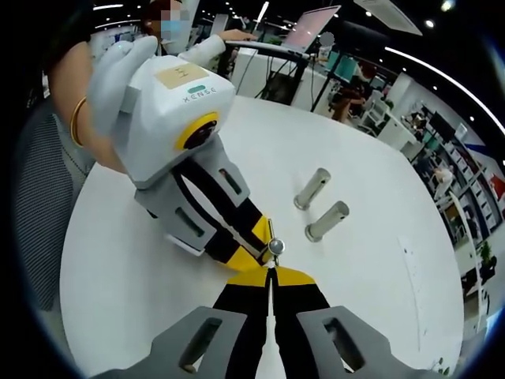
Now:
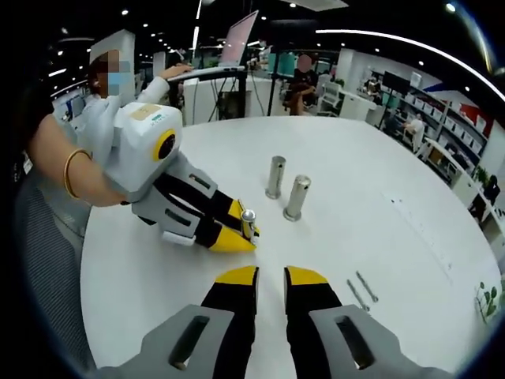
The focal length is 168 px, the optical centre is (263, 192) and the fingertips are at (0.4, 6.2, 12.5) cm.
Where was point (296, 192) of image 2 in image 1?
[330, 217]
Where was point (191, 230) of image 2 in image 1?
[201, 241]
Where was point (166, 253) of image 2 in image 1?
[164, 251]
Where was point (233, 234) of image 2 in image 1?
[249, 256]
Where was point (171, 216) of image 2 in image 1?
[182, 218]
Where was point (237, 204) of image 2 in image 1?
[266, 224]
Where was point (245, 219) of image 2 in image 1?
[272, 250]
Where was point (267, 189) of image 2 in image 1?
[297, 196]
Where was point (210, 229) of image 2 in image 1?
[224, 246]
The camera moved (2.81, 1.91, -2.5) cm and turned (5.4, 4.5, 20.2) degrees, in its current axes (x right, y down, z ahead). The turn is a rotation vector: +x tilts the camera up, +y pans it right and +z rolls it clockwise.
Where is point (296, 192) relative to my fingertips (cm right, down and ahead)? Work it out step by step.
In image 1: (330, 217)
Lens distortion: too large to triangulate
Depth ≈ 20.3 cm
Right of the camera = (x - centre x) * depth / focal length = (296 - 263) * 20.3 / 168 = 4.0 cm
Down from the camera = (y - centre y) * depth / focal length = (192 - 192) * 20.3 / 168 = 0.0 cm
Offset = (right, down, depth) - fingertips = (4.0, 0.0, 20.3) - (0.4, 6.2, 12.5) = (3.6, -6.2, 7.8) cm
Would closing now pinch that exact spot? no
